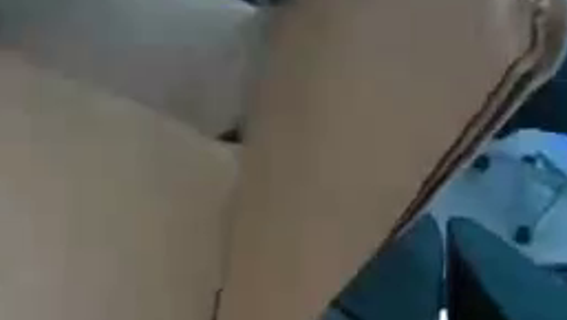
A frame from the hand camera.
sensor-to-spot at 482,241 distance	9.1 cm
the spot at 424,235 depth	9.4 cm
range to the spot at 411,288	7.8 cm
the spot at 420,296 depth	7.6 cm
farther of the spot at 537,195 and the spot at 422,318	The spot at 537,195
